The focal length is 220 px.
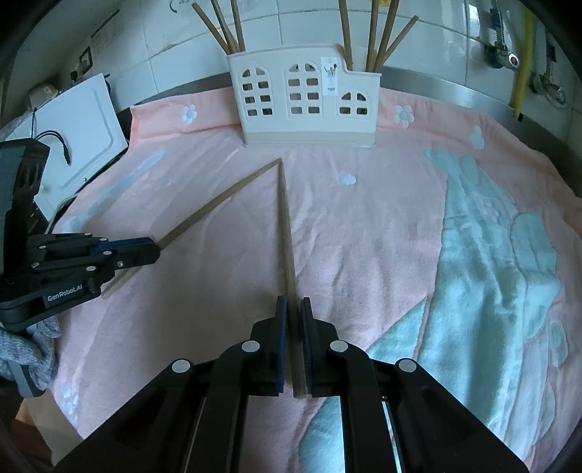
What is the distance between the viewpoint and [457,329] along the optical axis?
10.6cm

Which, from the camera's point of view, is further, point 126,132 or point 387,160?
point 126,132

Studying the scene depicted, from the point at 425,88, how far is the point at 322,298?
1.226ft

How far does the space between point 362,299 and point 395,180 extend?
0.151m

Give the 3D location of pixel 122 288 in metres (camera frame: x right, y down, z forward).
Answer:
(-0.145, 0.035, 0.152)

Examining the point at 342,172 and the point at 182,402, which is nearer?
the point at 182,402

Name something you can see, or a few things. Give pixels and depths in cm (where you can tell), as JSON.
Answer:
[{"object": "cable", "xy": [65, 149]}, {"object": "white house-shaped utensil holder", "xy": [309, 106], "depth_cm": 24.0}, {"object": "yellow hose", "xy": [525, 59]}]

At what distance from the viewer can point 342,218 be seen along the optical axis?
0.180 meters

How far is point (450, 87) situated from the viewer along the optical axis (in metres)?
0.225

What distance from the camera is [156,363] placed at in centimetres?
11.1

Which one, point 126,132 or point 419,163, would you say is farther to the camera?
point 126,132

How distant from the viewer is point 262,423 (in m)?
0.088

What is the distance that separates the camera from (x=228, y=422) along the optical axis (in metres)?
0.044

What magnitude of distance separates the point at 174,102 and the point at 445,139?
53.9 centimetres

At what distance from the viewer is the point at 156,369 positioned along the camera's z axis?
108mm

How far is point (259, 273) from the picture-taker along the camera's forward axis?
152 mm

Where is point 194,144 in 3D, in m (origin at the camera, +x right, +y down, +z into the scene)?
(-0.171, -0.183, 0.343)

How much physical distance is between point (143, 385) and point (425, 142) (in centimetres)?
44.3
